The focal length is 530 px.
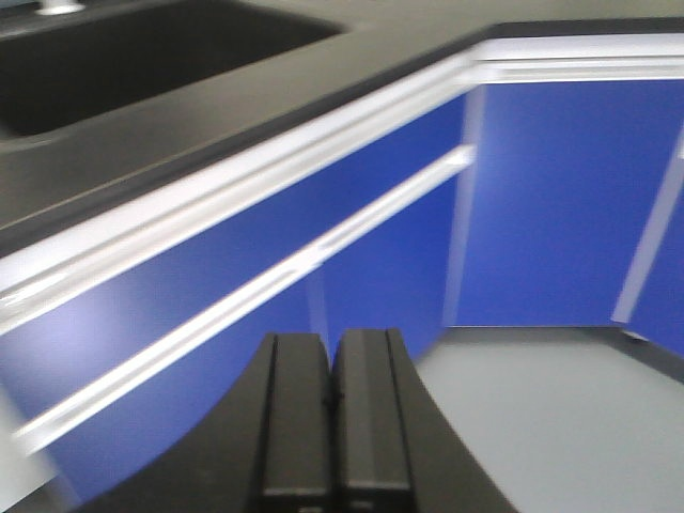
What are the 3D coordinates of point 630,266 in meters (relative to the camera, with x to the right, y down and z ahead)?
(0.635, 0.070, 1.125)

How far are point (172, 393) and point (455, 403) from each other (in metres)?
0.780

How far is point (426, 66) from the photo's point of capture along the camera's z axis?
70.3 cm

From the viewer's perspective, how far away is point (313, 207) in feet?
2.187

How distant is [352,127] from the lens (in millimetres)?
645

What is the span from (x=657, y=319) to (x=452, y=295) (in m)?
0.449

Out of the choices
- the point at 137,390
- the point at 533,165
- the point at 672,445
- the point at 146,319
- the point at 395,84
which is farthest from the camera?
the point at 672,445

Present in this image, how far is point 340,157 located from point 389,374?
22.18 inches

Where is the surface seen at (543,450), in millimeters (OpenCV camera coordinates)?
(454, 463, 1131)

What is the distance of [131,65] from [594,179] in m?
0.844

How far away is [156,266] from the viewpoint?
0.516 m

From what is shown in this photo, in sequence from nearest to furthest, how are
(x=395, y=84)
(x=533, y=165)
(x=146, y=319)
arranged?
(x=146, y=319), (x=395, y=84), (x=533, y=165)

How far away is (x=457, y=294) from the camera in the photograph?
1204 mm

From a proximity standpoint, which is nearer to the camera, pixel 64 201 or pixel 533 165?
pixel 64 201

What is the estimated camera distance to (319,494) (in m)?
0.074

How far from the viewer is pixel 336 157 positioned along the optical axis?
64.5 centimetres

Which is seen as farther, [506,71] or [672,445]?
[672,445]

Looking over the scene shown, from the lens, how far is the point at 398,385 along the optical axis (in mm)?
98

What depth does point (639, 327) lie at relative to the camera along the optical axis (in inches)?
47.70

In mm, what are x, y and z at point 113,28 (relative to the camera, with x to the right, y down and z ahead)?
(-356, -338, 869)

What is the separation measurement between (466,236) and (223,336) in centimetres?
61.9

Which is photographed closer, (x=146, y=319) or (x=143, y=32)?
(x=146, y=319)

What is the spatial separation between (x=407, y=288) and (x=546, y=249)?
32.9 centimetres
